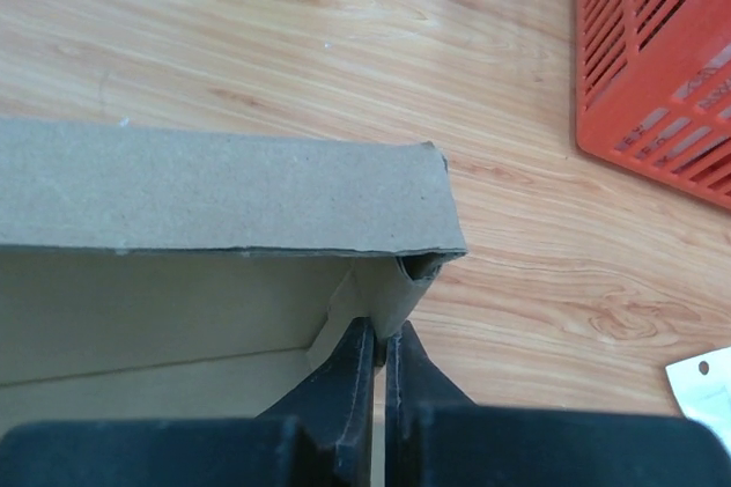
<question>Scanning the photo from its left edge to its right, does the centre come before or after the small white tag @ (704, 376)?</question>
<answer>Before.</answer>
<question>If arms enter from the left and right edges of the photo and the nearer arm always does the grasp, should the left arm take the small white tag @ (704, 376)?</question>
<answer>No.</answer>
